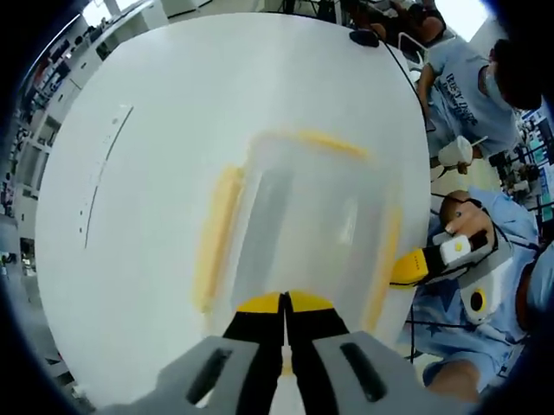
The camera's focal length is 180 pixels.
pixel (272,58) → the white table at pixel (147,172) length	29 cm
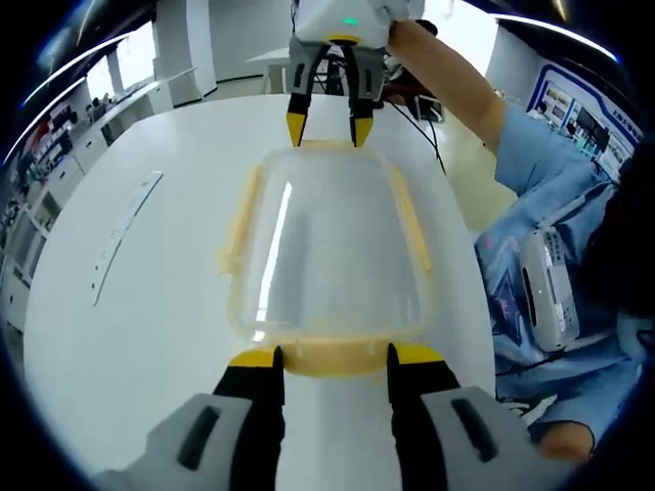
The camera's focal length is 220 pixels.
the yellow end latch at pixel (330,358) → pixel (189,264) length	22 cm
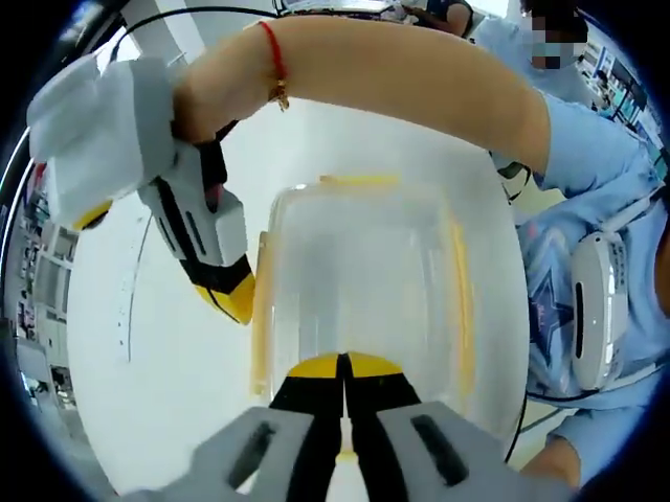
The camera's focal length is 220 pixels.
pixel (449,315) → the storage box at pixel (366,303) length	8 cm
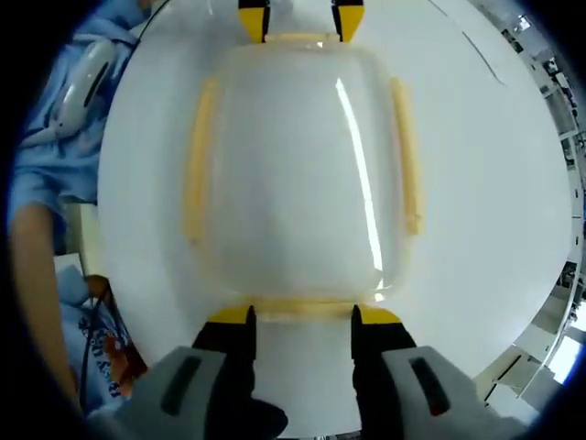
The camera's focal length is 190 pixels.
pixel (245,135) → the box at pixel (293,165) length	4 cm
